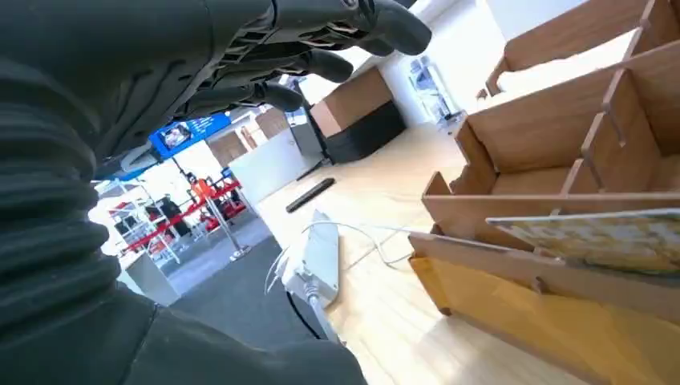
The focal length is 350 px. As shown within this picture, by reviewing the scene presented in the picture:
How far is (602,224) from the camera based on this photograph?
0.269 ft

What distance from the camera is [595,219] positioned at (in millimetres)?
81

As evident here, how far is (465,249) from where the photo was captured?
0.17 m

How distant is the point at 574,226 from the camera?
8.9 centimetres
